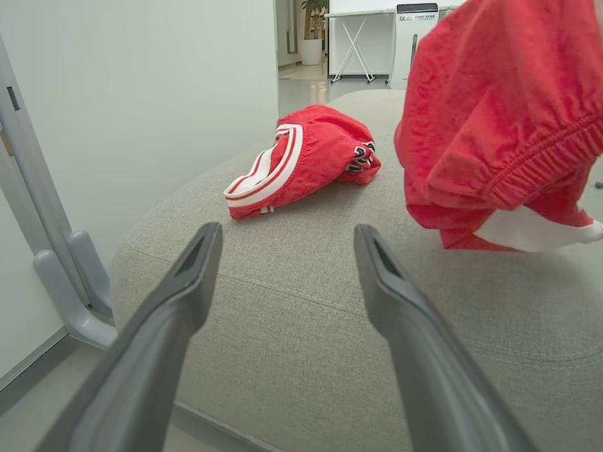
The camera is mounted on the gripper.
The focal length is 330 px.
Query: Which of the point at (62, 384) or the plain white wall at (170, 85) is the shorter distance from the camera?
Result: The point at (62, 384).
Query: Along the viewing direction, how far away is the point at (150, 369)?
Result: 6.1 cm.
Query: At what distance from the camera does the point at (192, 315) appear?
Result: 8.0 cm.
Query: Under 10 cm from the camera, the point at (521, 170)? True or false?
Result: False.
